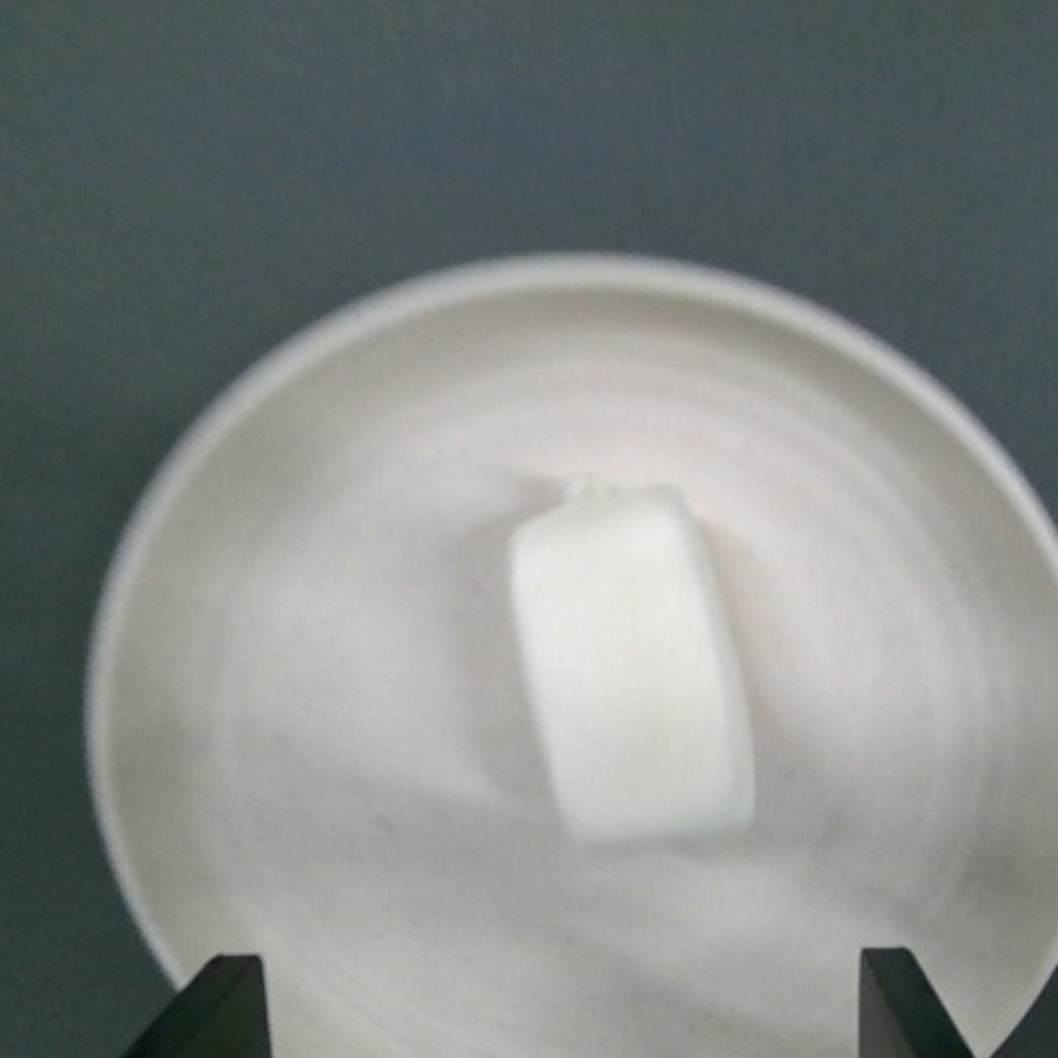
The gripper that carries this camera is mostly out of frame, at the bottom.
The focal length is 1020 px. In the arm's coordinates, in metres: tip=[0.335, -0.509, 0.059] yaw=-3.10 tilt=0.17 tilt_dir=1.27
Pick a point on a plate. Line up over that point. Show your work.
Plate: pixel (310, 779)
Going straight down, the gripper lands at: (599, 850)
Error right in the picture ≈ -0.064 m
Error up in the picture ≈ 0.016 m
Picture right, in the arm's axes = (cos(yaw), sin(yaw)) = (cos(-3.10), sin(-3.10)) = (-0.999, -0.042)
Picture up, in the arm's axes = (-sin(yaw), cos(yaw)) = (0.042, -0.999)
Move = error right × picture right + error up × picture up = -0.064 × (-0.999, -0.042) + 0.016 × (0.042, -0.999) = (0.065, -0.013) m
New position = tip + move = (0.335, -0.509) + (0.065, -0.013) = (0.400, -0.522) m
Length of the move = √(0.065² + (-0.013)²) = 0.066 m
Lined up already (within 0.02 m)? 0.066 ≥ 0.02, so no
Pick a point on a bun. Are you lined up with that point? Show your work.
Bun: pixel (629, 669)
Going straight down, the gripper lands at: (599, 850)
Error right in the picture ≈ 0.007 m
Error up in the picture ≈ 0.041 m
Picture right, in the arm's axes = (cos(yaw), sin(yaw)) = (cos(-3.10), sin(-3.10)) = (-0.999, -0.042)
Picture up, in the arm's axes = (-sin(yaw), cos(yaw)) = (0.042, -0.999)
Move = error right × picture right + error up × picture up = 0.007 × (-0.999, -0.042) + 0.041 × (0.042, -0.999) = (-0.005, -0.041) m
New position = tip + move = (0.335, -0.509) + (-0.005, -0.041) = (0.330, -0.550) m
Length of the move = √((-0.005)² + (-0.041)²) = 0.041 m
Lined up (within 0.02 m)? 0.041 ≥ 0.02, so no
